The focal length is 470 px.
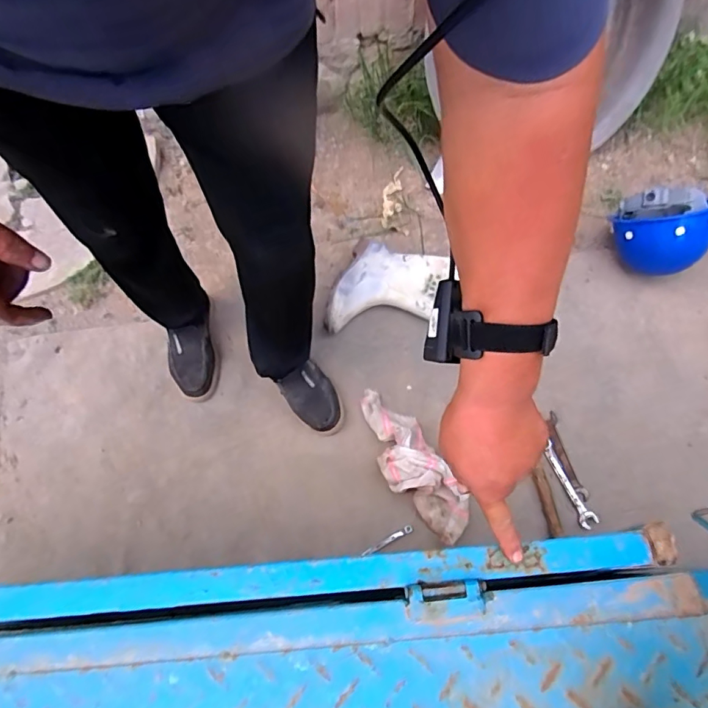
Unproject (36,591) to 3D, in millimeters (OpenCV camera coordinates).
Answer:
(-288, 218, 423)

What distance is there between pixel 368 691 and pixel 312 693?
0.154 feet

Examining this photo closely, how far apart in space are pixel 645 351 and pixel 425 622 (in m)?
0.907

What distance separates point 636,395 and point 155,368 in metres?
1.057

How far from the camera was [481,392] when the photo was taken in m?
0.361

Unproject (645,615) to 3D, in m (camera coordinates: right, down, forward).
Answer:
(0.248, 0.223, 0.367)

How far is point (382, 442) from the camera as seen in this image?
98.4 cm

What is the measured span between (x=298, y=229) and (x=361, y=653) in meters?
0.517

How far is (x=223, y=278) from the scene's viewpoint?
3.900 ft

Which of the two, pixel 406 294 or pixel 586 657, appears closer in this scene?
pixel 586 657

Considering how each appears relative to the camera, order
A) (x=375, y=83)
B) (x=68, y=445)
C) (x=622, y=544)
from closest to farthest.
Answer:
(x=622, y=544) → (x=68, y=445) → (x=375, y=83)

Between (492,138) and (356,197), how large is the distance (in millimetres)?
1040

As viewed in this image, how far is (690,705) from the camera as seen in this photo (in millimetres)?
334

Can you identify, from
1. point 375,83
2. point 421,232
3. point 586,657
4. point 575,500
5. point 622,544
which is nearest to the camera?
point 586,657

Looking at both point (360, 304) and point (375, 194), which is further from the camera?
point (375, 194)

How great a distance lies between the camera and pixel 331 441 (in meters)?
0.998

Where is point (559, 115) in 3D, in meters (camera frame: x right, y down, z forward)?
(0.115, -0.130, 0.269)

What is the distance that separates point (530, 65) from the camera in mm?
263

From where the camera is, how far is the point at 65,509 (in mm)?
962

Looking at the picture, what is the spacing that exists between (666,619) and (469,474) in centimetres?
20.6

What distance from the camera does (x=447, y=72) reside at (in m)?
0.294

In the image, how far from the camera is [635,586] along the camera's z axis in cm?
38.2

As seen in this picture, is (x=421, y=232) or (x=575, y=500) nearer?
(x=575, y=500)
